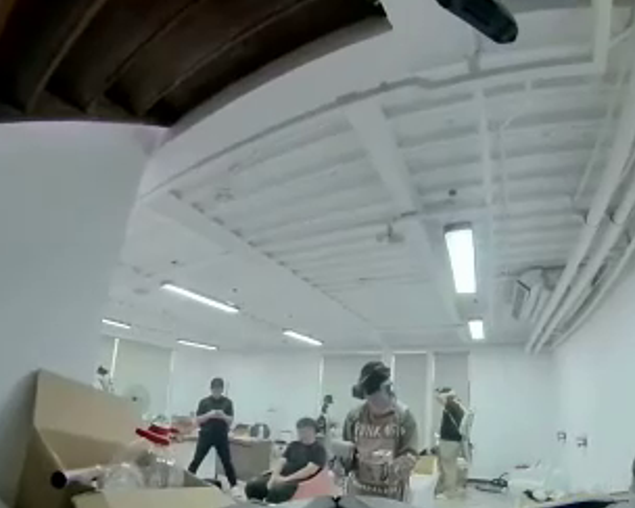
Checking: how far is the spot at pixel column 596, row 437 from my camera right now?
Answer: 2.07 metres
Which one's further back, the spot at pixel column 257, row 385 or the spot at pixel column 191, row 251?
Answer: the spot at pixel column 257, row 385
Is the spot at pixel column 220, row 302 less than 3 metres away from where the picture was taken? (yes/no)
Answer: no
